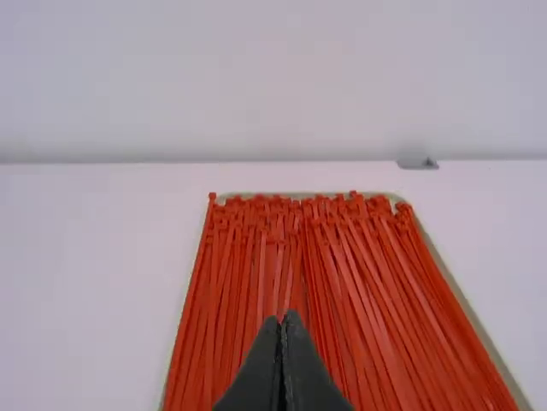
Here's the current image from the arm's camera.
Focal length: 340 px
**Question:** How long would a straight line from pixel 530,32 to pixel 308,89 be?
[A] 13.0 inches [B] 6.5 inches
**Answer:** A

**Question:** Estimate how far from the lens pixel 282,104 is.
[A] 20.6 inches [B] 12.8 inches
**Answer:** A

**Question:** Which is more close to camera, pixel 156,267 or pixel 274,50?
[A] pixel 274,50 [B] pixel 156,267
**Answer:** B

